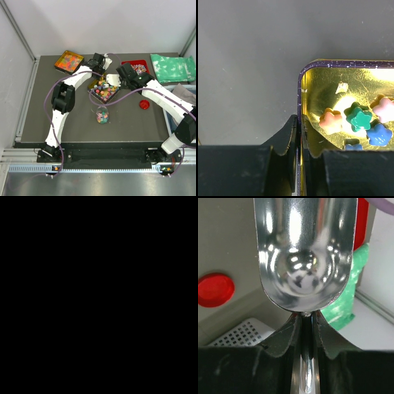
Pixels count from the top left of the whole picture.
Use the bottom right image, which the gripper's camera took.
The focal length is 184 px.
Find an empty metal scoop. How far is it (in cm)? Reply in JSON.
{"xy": [303, 243], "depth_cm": 11.4}
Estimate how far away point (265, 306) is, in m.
0.433
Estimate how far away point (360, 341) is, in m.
0.083
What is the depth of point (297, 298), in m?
0.119
